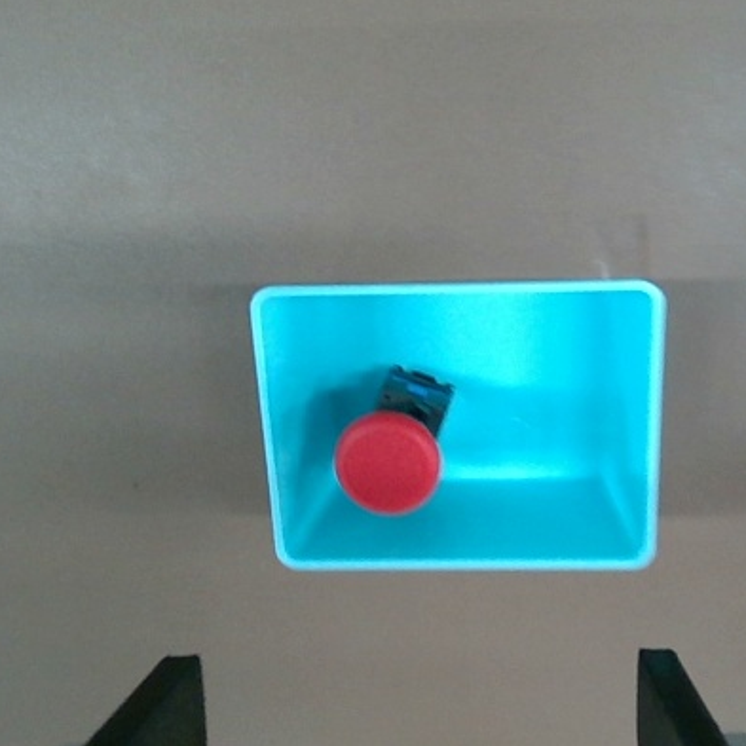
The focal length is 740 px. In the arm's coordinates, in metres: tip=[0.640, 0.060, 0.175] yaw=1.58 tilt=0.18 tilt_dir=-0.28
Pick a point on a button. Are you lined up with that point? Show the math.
Button: at (384, 462)
Spot straight below the gripper: (468, 425)
Offset right in the image ≈ -0.025 m
Offset up in the image ≈ 0.012 m, after correcting for the viewing angle (in raw pixels, the point is below the landing spot)
Image right, in the arm's axes = (cos(yaw), sin(yaw)) = (cos(1.58), sin(1.58)) = (-0.009, 1.000)
Image up, in the arm's axes = (-sin(yaw), cos(yaw)) = (-1.000, -0.009)
Move = offset right × image right + offset up × image up = -0.025 × (-0.009, 1.000) + 0.012 × (-1.000, -0.009) = (-0.012, -0.025) m
Target = tip + move = (0.640, 0.060) + (-0.012, -0.025) = (0.628, 0.035) m
Distance to move = √((-0.012)² + (-0.025)²) = 0.028 m
Lined up (within 0.02 m)? 0.028 ≥ 0.02, so no
